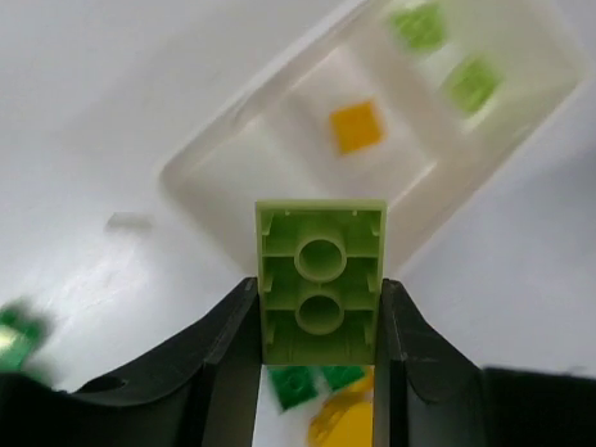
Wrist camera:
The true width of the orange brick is 3.2 centimeters.
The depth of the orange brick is 36.2 centimeters.
